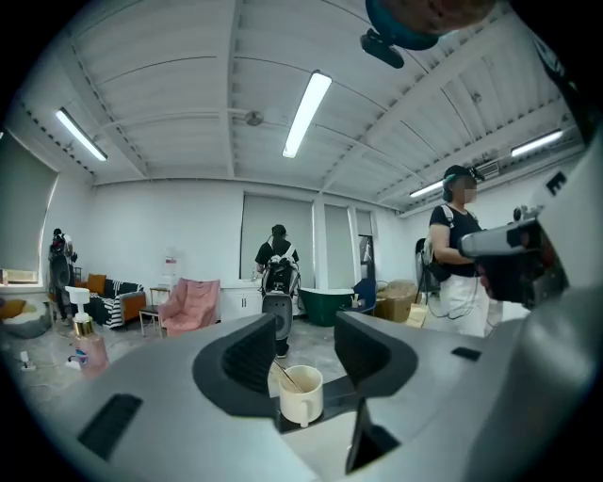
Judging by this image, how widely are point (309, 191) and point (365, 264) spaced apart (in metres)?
2.46

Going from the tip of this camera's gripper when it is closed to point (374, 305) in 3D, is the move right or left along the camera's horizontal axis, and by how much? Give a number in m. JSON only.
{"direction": "right", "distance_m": 1.039}

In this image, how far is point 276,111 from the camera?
1187 mm

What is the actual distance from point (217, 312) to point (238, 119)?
259.5cm

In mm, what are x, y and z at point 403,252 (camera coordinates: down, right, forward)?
(376, 3247, 4026)

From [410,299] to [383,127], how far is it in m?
2.76

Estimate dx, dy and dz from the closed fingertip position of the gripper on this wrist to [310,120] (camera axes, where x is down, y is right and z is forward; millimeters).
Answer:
(-1375, 71, 1157)

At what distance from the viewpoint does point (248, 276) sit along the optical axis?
255.7 cm

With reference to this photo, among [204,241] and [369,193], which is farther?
[369,193]

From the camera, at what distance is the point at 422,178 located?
2.31 meters

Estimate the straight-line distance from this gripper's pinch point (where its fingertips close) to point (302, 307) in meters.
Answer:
2.67

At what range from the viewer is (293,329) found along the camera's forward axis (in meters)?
2.05

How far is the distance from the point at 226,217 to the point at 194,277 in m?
1.25

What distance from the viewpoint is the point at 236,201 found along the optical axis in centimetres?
264.6

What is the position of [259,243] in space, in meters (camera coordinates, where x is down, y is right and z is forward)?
(0.044, -0.871, 2.764)

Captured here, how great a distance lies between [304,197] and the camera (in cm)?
321.4

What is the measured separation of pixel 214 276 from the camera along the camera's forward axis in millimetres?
2260

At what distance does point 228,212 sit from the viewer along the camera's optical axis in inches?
100.72

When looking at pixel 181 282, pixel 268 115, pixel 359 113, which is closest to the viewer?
pixel 268 115

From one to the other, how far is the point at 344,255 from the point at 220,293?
2.68m

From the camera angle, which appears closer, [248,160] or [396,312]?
[396,312]

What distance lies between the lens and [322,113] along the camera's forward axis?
1.46m

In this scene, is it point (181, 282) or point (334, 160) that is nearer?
point (181, 282)

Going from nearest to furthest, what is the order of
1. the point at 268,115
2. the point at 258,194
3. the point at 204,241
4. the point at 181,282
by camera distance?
the point at 268,115, the point at 181,282, the point at 204,241, the point at 258,194

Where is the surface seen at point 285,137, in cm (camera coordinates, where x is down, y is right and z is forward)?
(-157.9, -26.2, 187.8)

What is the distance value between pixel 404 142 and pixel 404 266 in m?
3.63

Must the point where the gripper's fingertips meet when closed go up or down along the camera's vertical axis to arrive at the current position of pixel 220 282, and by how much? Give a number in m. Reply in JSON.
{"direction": "down", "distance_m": 0.541}
